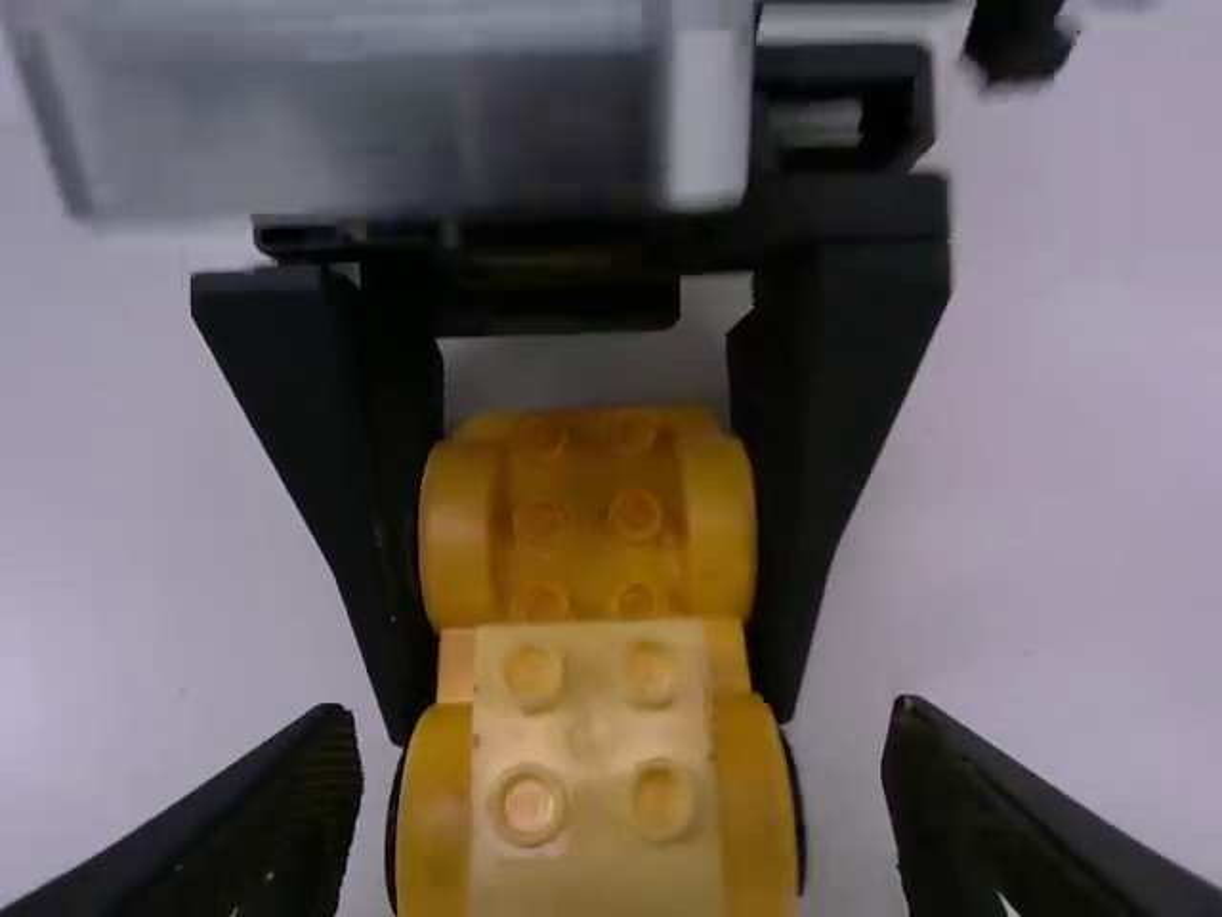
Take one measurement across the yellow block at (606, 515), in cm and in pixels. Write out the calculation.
True span ~ 5.0 cm
Edge pixels: (419, 522), (753, 511)
Span in pixels = sqrt((753 - 419)**2 + (522 - 511)**2) = 334 px
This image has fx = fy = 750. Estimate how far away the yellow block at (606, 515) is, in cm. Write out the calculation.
Distance from the camera = focal length * true span / span in pixels = 750 * 5.0 / 334 = 11.2 cm
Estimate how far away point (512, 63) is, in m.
0.061
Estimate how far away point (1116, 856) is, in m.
0.058
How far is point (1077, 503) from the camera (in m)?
0.154
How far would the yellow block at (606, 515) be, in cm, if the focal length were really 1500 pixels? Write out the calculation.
Distance from the camera = focal length * true span / span in pixels = 1500 * 5.0 / 334 = 22.5 cm
